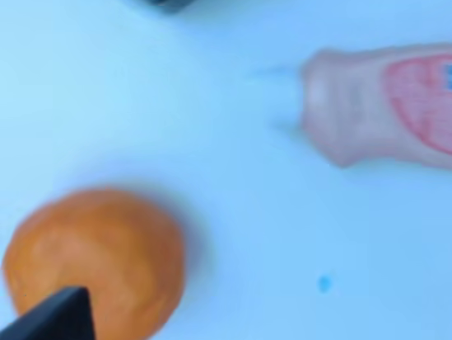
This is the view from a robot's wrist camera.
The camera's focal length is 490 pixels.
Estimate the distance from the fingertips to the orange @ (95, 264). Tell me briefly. 9.6 centimetres, roughly.
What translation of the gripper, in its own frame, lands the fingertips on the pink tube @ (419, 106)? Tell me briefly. Approximately 6.2 centimetres right, 2.3 centimetres up and 10.6 centimetres forward.
